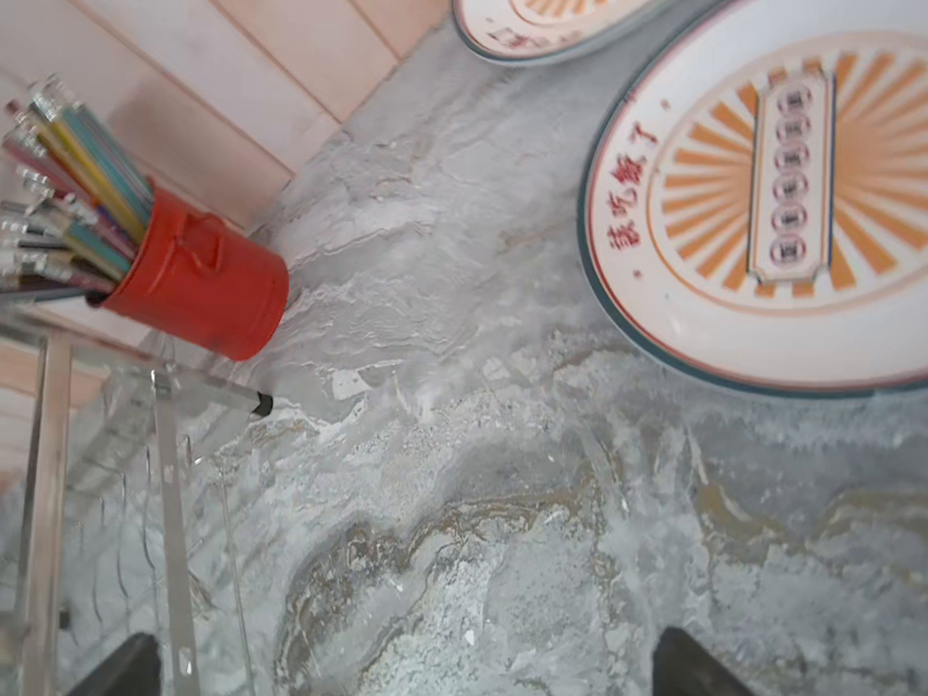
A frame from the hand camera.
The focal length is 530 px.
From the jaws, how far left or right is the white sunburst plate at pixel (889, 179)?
right: 182 millimetres
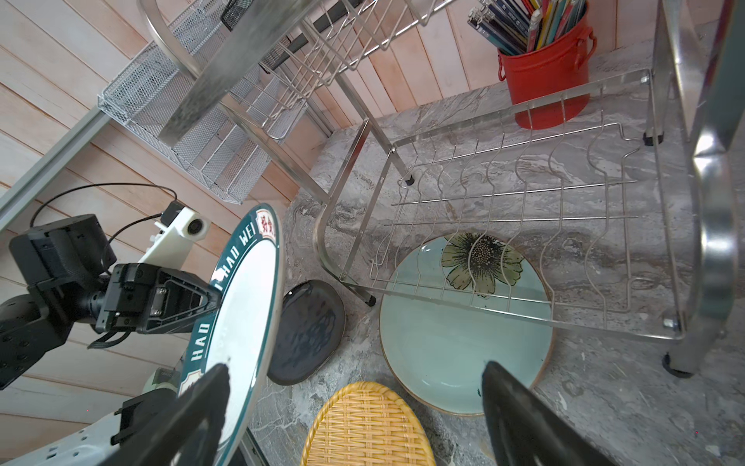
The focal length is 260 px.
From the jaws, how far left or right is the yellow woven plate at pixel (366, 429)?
right: 16 millimetres
